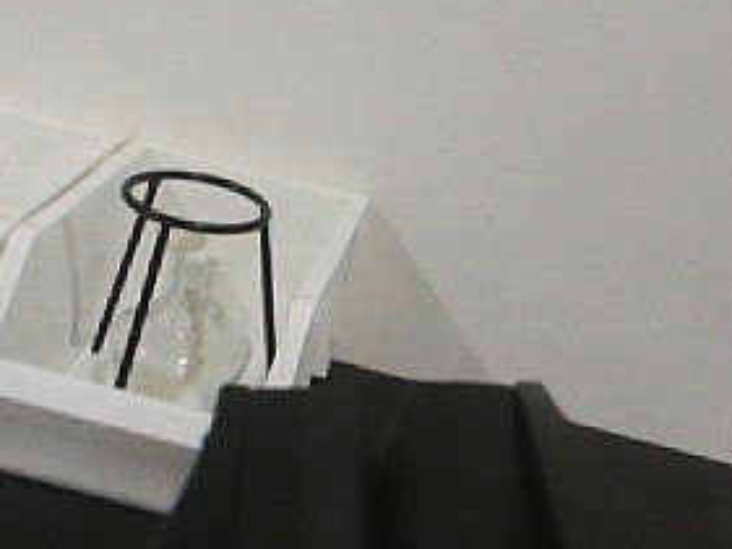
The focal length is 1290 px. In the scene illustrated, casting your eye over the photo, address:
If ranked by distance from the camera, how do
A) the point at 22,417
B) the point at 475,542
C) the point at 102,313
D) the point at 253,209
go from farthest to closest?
the point at 102,313
the point at 253,209
the point at 22,417
the point at 475,542

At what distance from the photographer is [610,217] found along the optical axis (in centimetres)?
79.1

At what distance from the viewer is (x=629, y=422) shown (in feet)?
2.747

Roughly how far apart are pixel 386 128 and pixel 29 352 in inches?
10.03

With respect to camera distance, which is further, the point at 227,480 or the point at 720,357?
the point at 720,357

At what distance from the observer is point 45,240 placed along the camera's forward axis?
66.2 centimetres

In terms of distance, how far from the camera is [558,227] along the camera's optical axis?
2.620ft

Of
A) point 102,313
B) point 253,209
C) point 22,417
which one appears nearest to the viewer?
point 22,417

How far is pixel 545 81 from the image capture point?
767mm

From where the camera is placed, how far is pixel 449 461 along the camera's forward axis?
0.339 feet

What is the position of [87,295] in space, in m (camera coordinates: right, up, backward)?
(-0.162, -0.012, -0.754)

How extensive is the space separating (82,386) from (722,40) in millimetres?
412

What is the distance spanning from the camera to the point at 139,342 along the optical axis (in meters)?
0.678

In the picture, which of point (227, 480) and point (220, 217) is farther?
point (220, 217)

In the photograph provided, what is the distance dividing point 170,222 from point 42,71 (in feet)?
0.693

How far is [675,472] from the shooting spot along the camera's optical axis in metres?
0.807

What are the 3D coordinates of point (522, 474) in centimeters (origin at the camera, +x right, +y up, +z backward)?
(1.2, -1.6, -10.3)

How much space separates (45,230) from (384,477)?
0.582 meters

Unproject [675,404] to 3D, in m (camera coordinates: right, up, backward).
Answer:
(0.196, -0.082, -0.828)

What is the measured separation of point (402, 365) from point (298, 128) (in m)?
0.170

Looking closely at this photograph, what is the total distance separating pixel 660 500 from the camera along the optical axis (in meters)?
0.765

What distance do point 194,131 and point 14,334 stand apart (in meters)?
0.211

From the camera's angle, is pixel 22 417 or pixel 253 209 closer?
pixel 22 417
